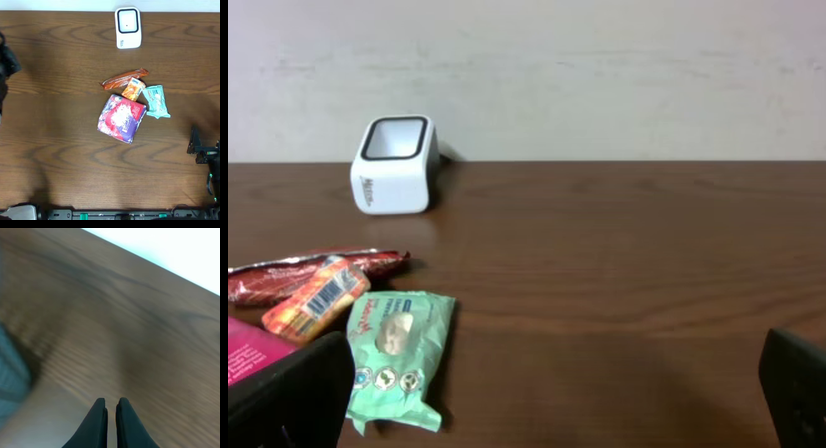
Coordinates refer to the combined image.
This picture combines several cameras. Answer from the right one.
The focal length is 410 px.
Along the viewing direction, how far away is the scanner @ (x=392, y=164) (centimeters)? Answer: About 46.5 cm.
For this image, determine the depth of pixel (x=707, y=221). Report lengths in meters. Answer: I'd say 0.443 m.
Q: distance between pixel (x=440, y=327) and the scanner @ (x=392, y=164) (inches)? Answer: roughly 9.3 in
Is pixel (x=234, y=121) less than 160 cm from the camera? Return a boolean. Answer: true
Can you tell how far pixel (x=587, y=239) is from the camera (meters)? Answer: Approximately 0.426 m.
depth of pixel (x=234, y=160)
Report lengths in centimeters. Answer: Estimated at 66.4 cm.
